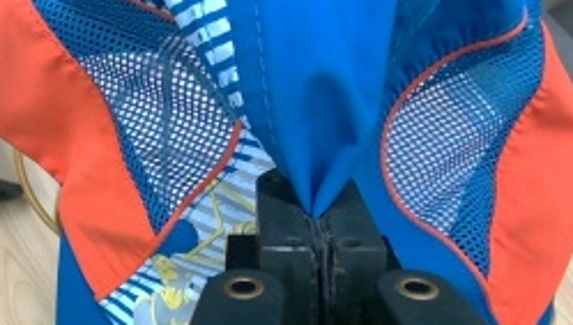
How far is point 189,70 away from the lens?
116mm

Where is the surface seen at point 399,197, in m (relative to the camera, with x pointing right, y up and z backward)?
(0.029, -0.009, -0.130)

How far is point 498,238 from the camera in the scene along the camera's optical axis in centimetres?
13.4

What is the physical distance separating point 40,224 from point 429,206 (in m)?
0.384

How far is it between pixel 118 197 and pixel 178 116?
0.029 m

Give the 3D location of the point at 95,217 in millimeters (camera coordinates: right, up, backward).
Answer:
(-52, -15, -132)

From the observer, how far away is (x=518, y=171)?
0.449 feet

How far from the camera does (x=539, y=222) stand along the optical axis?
136 mm

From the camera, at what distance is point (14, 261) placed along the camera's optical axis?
40.2 centimetres

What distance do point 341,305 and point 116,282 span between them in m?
0.075

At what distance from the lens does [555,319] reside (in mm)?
471

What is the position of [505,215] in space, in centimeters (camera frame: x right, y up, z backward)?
(5.7, -1.4, -13.5)

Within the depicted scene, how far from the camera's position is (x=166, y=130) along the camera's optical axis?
0.404 feet

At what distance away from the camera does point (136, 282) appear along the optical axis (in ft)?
0.421

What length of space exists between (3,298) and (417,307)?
41.4 cm

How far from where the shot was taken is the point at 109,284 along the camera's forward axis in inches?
5.16
